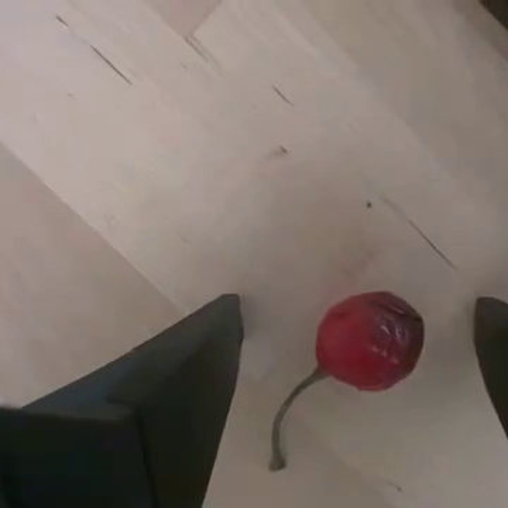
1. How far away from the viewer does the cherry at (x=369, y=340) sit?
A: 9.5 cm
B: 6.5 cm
A
